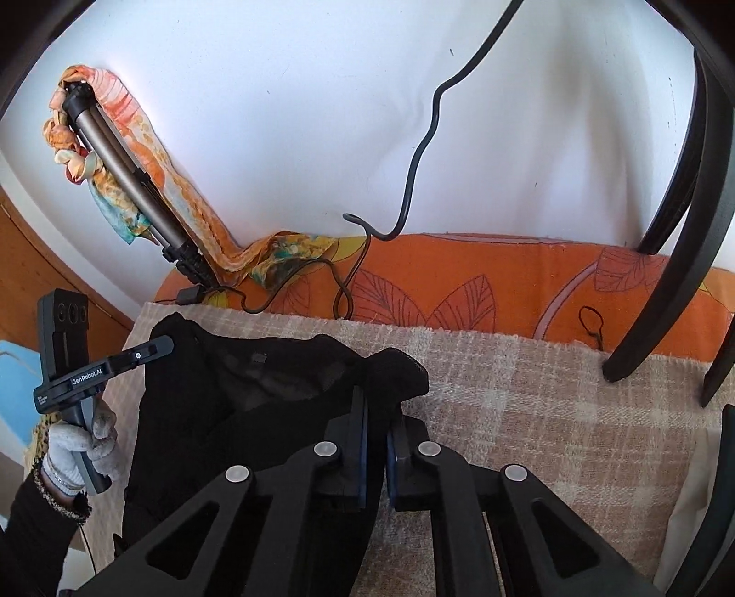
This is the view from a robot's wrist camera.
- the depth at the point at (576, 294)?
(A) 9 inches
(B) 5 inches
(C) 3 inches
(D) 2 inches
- B
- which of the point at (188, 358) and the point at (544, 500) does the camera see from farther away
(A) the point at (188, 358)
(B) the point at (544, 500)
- A
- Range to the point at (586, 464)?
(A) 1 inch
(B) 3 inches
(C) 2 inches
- B
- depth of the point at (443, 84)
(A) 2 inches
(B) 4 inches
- B
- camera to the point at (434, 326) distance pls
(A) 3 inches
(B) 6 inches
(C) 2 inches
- B
